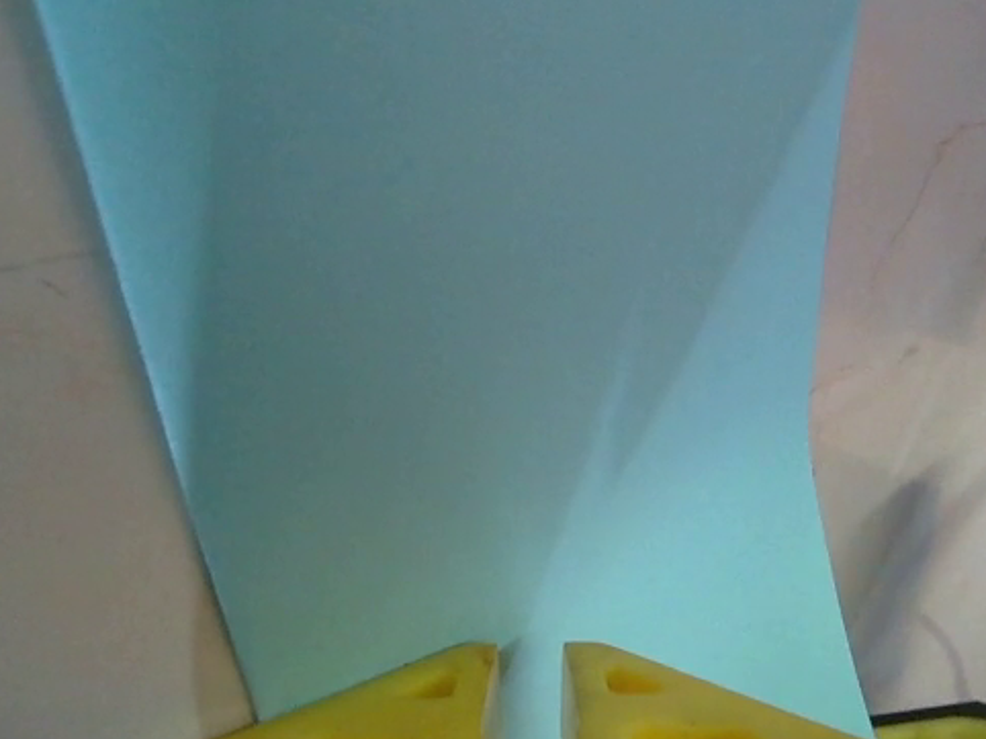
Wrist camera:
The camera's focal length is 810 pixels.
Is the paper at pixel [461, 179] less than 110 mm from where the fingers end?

Yes

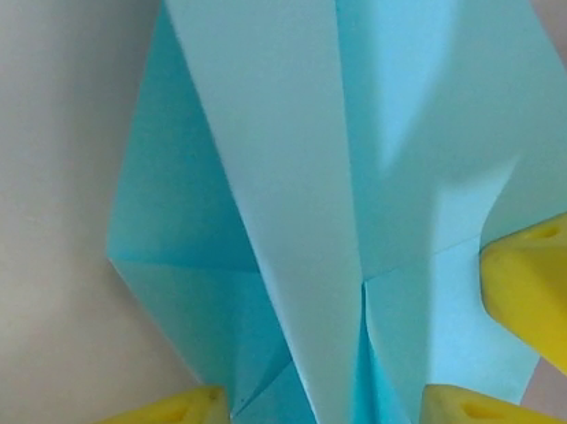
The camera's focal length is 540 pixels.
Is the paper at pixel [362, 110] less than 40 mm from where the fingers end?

No

